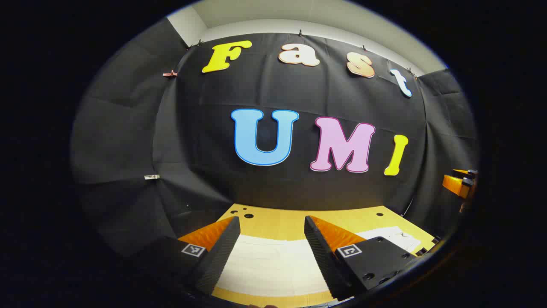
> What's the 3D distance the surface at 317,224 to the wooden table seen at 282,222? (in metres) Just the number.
0.625
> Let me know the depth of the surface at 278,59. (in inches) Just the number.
22.3
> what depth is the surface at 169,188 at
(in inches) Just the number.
25.5
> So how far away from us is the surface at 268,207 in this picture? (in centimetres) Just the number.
79.4
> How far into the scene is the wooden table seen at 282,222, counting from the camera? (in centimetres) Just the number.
65.8
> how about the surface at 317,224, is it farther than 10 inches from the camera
No
